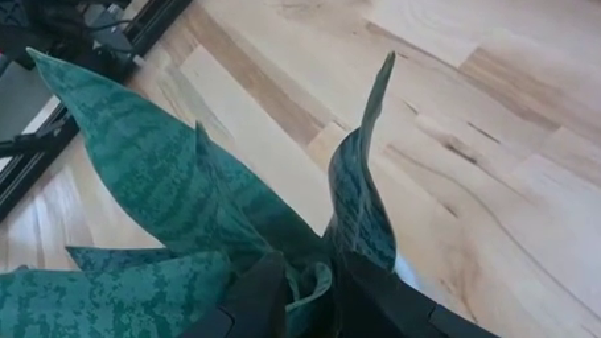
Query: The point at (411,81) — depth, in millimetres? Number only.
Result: 369
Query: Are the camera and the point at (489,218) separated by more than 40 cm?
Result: no
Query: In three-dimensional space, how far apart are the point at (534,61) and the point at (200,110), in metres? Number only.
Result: 0.344
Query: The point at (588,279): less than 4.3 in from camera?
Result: no
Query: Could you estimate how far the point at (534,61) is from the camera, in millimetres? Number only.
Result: 321
